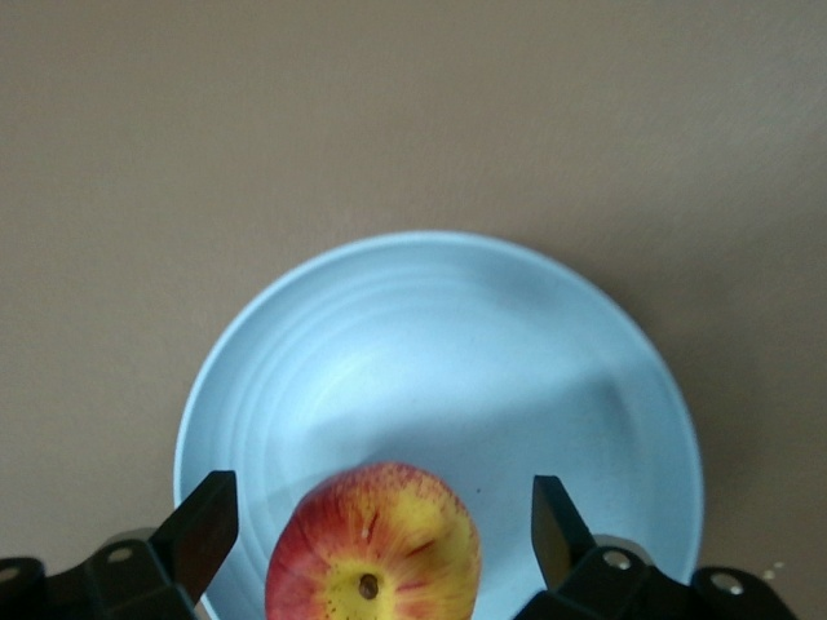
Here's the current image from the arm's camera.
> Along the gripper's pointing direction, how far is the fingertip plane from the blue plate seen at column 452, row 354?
1.8 inches
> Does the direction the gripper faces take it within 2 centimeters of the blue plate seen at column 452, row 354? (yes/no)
no
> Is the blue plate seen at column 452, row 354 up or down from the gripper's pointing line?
up
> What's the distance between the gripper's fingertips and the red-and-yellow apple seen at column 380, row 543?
0.5 inches
